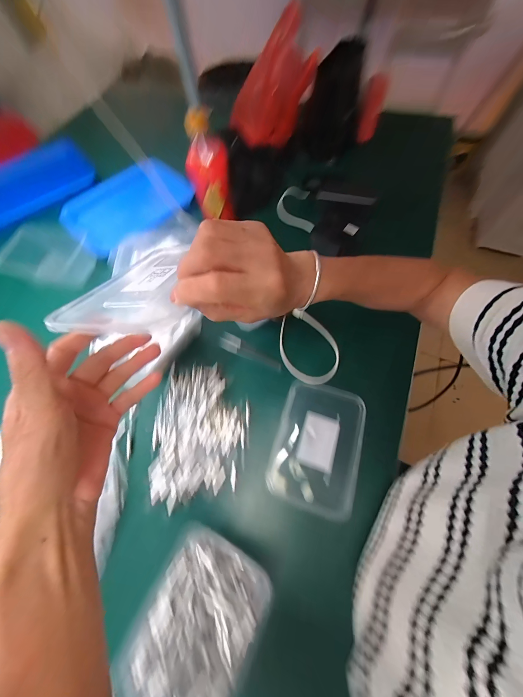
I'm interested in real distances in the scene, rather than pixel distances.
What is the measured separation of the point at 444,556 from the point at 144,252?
1.924 ft

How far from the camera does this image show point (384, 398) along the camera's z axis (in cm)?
43.6

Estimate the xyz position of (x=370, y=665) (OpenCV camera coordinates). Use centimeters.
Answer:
(8.5, 24.7, 18.5)

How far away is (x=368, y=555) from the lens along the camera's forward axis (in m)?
0.262

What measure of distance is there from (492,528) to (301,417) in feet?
0.744

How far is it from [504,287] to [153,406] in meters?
0.488

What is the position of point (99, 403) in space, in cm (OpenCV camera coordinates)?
(-13.8, 4.7, 20.3)

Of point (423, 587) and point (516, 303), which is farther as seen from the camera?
point (516, 303)

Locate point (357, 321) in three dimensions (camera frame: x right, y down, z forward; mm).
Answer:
(169, -47, 421)

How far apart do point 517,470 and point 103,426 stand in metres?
0.349

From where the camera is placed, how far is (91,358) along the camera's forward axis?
19.8 centimetres

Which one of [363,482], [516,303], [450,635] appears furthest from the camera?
[363,482]

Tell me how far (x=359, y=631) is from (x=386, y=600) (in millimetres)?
36

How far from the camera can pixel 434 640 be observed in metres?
0.167

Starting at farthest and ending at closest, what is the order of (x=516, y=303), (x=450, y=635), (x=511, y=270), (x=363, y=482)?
(x=511, y=270)
(x=363, y=482)
(x=516, y=303)
(x=450, y=635)

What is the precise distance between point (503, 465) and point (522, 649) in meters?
0.117

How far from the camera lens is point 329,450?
1.159 ft

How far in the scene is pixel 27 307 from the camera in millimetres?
640

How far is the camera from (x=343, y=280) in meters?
0.251

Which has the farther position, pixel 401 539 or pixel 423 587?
pixel 401 539

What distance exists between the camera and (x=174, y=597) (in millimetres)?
257

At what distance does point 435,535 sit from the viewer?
0.732ft

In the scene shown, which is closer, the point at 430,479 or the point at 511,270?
the point at 430,479
